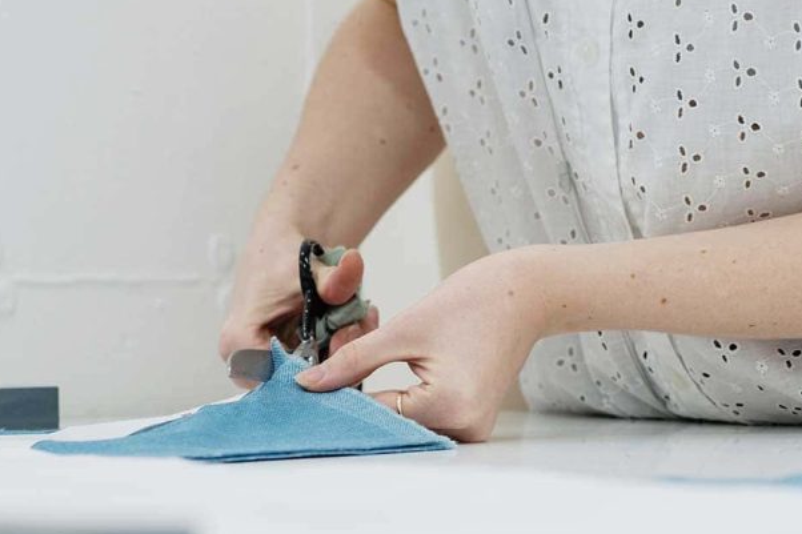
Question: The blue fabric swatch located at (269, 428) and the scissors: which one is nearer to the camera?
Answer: The blue fabric swatch

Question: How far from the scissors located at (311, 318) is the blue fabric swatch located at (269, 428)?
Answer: 7.3 inches

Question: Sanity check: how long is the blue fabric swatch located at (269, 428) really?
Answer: 7.2 inches

